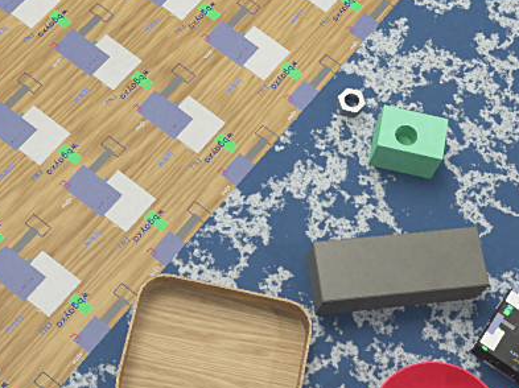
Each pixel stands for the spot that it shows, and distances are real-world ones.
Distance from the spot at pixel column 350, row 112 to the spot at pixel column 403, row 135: 6 centimeters
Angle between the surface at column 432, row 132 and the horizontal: 0°
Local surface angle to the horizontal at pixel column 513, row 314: 0°
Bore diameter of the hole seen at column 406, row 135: 2 centimeters
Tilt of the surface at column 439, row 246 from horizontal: 0°
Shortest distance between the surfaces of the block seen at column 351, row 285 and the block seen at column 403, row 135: 7 centimeters
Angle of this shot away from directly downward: 24°
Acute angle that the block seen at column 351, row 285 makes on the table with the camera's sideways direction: 8°
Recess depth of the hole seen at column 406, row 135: 2 centimeters
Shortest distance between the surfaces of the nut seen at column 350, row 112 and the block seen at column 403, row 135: 2 centimeters
